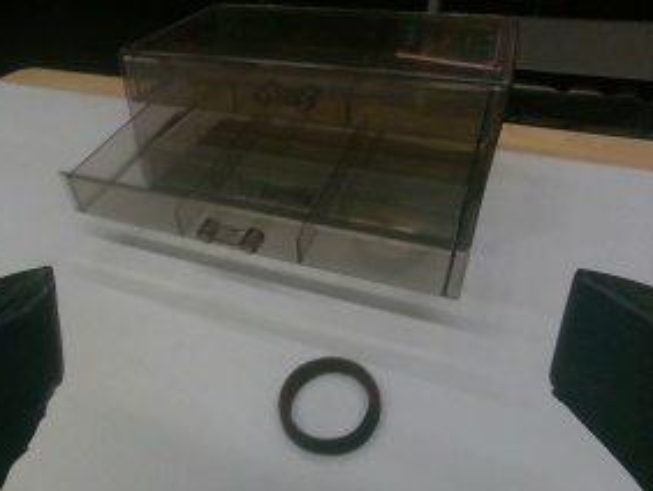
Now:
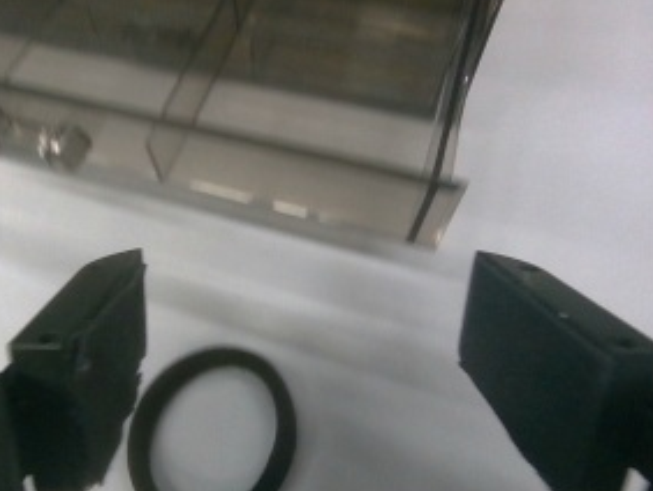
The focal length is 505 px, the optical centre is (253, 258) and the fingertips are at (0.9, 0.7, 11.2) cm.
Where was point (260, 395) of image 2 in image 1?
[355, 387]
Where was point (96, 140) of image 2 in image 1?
[266, 236]
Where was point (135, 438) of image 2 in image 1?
[281, 401]
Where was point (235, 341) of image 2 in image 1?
[339, 355]
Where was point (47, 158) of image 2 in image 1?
[241, 244]
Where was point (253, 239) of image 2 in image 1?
[344, 307]
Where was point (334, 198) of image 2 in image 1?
[395, 272]
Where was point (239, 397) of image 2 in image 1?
[343, 386]
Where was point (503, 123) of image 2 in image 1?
[501, 252]
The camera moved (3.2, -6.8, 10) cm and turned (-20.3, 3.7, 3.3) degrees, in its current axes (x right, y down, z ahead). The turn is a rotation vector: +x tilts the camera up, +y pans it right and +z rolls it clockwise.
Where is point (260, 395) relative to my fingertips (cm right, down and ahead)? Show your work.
In image 1: (355, 387)
Lens distortion: small
Without the rotation = (355, 387) rotated by (20.3, -3.7, -3.3) degrees = (321, 200)
Shift in y = 200 - 395 = -195 px
Pixels from centre = 200 - 258 = -58 px
Depth = (focal length × move down - pixels from centre × move ahead) / shift = (505 × (-6.8) - (-58) × 10) / (-195) = (-3434 - (-580)) / (-195) = -2854 / (-195) = 14.6 cm
Right of the camera = (x - centre x) × depth / focal length = (260 - 253) × 14.6 / 505 = 0.2 cm
Down from the camera = (y - centre y) × depth / focal length = (395 - 258) × 14.6 / 505 = 4.0 cm
Offset = (right, down, depth) - fingertips = (0.2, 4.0, 14.6) - (0.9, 0.7, 11.2) = (-0.7, 3.3, 3.4) cm
Would closing now pinch that exact spot? no
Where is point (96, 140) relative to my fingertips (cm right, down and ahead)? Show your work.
In image 1: (266, 236)
Lens distortion: small
Without the rotation = (266, 236) rotated by (20.3, -3.7, -3.3) degrees = (226, 46)
Shift in x = 226 - 96 = 130 px
Pixels from centre = 226 - 253 = -27 px
Depth = (focal length × move right - pixels from centre × move ahead) / shift = (505 × 3.2 - (-27) × 10) / 130 = (1616 - (-270)) / 130 = 1886 / 130 = 14.5 cm
Right of the camera = (x - centre x) × depth / focal length = (96 - 253) × 14.5 / 505 = -4.5 cm
Down from the camera = (y - centre y) × depth / focal length = (140 - 258) × 14.5 / 505 = -3.4 cm
Offset = (right, down, depth) - fingertips = (-4.5, -3.4, 14.5) - (0.9, 0.7, 11.2) = (-5.4, -4.1, 3.3) cm
Would closing now pinch that exact spot? no
